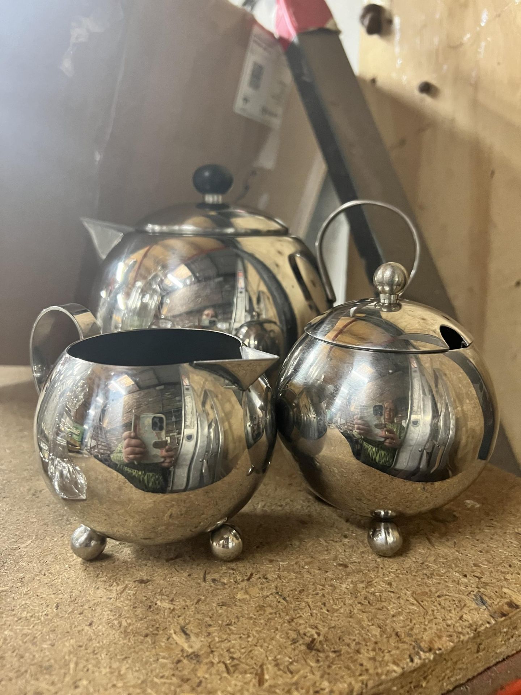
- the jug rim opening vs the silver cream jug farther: jug rim opening
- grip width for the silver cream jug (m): 0.101
